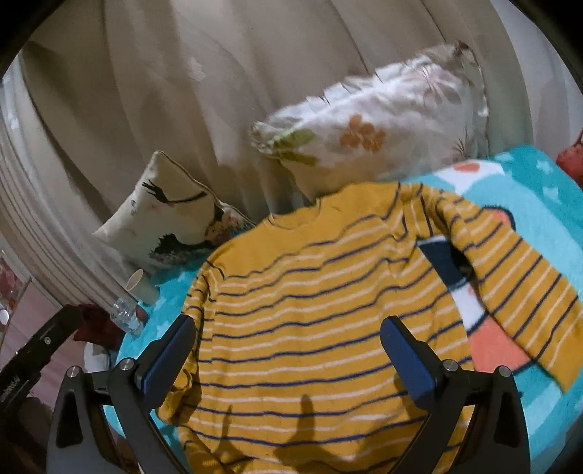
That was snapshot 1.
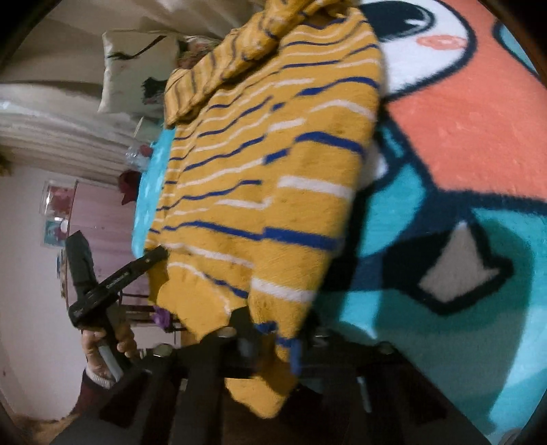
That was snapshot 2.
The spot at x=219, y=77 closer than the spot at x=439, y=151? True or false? false
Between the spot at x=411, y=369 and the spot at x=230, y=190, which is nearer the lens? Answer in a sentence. Of the spot at x=230, y=190 and the spot at x=411, y=369, the camera is closer to the spot at x=411, y=369.
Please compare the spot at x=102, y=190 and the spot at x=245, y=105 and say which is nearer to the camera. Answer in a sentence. In the comparison between the spot at x=102, y=190 and the spot at x=245, y=105, the closer to the camera is the spot at x=245, y=105.
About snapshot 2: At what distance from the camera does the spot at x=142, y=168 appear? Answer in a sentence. Relative to the camera, the spot at x=142, y=168 sits at a depth of 517 millimetres.
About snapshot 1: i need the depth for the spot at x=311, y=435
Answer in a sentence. Measured from the camera, the spot at x=311, y=435 is 172 millimetres away.
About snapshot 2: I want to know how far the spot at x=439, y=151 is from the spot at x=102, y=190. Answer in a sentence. The estimated distance from the spot at x=102, y=190 to the spot at x=439, y=151 is 1954 millimetres.
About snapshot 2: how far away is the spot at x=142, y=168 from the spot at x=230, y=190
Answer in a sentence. Measured point to point, the spot at x=230, y=190 and the spot at x=142, y=168 are 537 millimetres apart.
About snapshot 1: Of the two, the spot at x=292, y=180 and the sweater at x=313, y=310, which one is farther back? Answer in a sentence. Between the spot at x=292, y=180 and the sweater at x=313, y=310, the one lying at greater depth is the spot at x=292, y=180.
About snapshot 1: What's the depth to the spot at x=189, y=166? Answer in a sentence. The camera sees the spot at x=189, y=166 at a depth of 435 millimetres.
